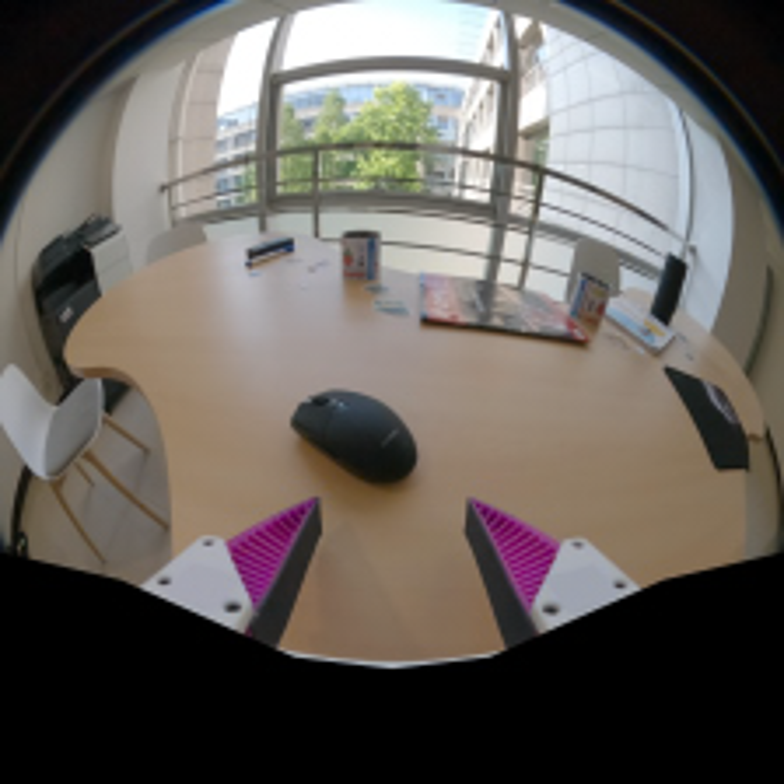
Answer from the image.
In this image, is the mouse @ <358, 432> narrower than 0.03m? no
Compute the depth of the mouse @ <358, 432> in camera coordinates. 0.22m
